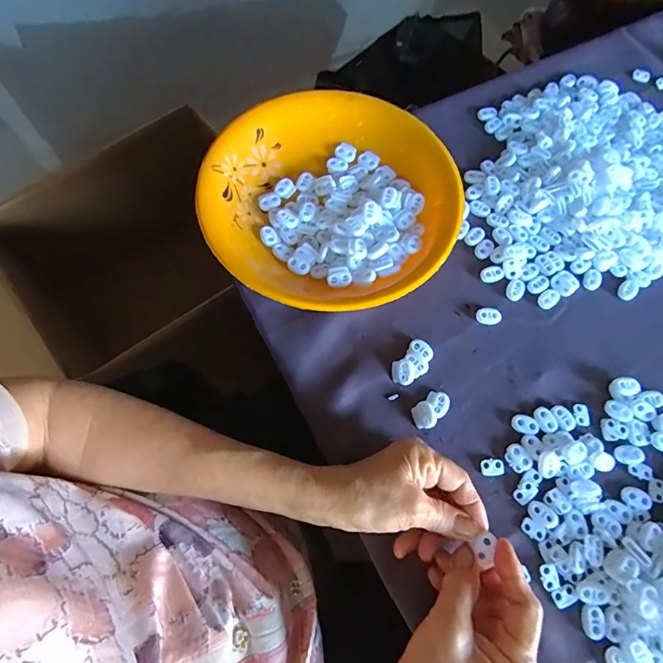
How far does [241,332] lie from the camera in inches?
26.30

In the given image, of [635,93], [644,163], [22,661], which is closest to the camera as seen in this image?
[22,661]

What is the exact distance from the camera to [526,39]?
950 millimetres

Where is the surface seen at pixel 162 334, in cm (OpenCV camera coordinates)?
(-24.6, 0.5, 63.5)

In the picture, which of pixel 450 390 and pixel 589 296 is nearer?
pixel 450 390

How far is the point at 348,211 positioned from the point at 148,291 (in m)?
0.987

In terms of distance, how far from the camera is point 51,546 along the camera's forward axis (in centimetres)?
21.1

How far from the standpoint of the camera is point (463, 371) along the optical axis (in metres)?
0.389

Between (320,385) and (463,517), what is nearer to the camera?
(463,517)

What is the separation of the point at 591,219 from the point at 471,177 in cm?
12.6

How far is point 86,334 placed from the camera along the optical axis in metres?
1.247

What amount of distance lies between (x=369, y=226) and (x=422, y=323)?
10.4 cm

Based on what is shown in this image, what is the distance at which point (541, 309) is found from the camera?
415mm

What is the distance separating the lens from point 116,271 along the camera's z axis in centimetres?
115.4

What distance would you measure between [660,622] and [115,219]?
1.116 m

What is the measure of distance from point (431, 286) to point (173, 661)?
0.340 meters

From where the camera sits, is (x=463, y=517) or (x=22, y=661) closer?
(x=22, y=661)

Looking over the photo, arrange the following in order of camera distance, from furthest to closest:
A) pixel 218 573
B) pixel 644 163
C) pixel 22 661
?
pixel 644 163 → pixel 218 573 → pixel 22 661

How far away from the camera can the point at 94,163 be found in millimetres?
801

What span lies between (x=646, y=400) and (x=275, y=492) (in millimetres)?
329

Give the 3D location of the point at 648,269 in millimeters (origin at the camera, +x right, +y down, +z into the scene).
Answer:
(313, -61, 429)

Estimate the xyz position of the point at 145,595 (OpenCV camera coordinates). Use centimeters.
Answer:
(-10.1, 14.4, 23.7)

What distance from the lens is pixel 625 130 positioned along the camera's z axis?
0.490 metres
